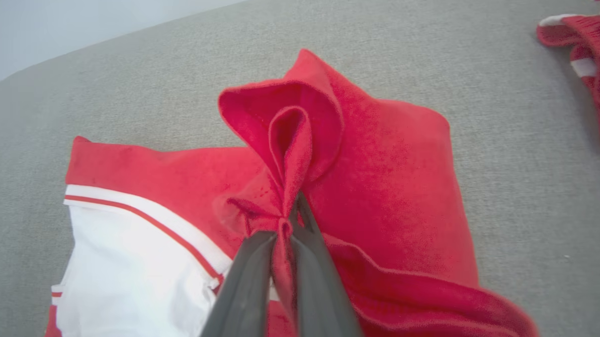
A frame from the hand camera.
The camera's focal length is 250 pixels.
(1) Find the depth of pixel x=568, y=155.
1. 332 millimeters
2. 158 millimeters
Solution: 2
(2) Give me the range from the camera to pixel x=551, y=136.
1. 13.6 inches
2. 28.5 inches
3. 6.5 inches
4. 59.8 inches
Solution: 3
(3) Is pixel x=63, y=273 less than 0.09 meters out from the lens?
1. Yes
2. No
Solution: 2
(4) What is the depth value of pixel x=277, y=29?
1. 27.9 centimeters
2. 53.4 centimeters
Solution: 1
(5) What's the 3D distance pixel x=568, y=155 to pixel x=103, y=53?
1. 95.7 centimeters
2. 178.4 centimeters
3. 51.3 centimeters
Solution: 3
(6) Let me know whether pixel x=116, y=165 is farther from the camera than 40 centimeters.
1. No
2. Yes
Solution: 1
